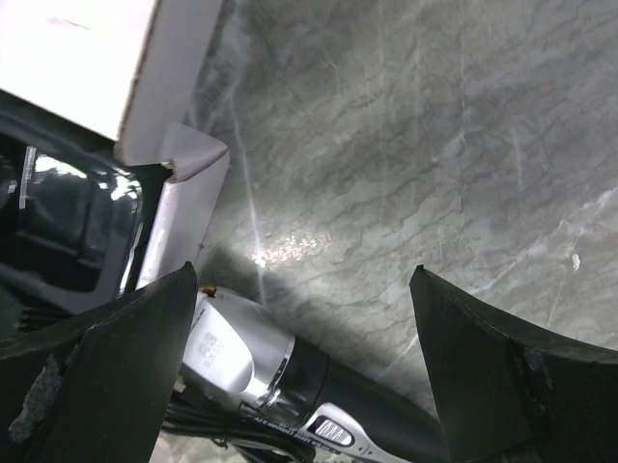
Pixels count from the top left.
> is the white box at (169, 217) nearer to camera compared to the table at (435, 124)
yes
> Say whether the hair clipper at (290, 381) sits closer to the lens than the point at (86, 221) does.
no
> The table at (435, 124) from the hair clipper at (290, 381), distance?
~13.5 cm
